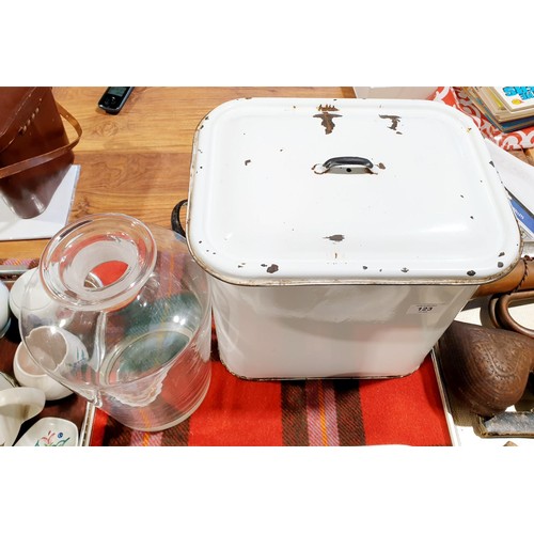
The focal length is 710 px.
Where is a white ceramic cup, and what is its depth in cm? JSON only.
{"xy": [56, 348], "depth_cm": 81.8}
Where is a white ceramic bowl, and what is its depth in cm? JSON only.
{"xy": [50, 434], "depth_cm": 86.2}
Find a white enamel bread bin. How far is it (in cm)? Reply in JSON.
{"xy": [343, 233], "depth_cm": 71.7}
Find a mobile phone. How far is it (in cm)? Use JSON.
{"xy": [114, 99], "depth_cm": 117.4}
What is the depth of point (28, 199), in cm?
101.6
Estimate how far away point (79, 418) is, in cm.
88.1
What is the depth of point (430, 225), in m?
0.722
